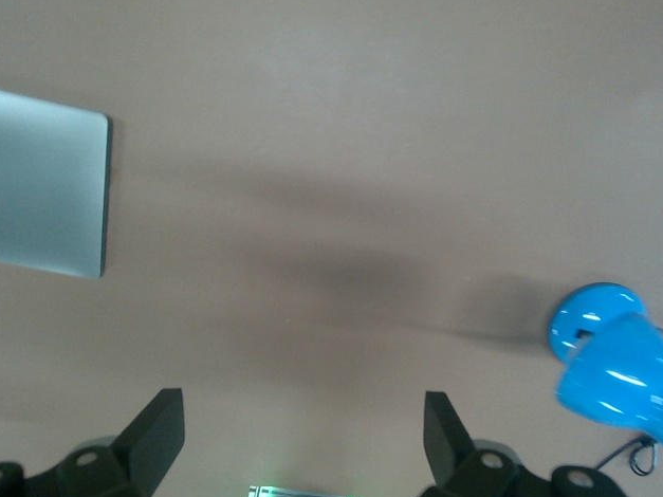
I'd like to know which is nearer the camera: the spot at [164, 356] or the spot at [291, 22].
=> The spot at [291, 22].
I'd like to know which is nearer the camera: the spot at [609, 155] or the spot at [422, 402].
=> The spot at [609, 155].
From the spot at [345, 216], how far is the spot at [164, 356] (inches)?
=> Approx. 13.0 inches.
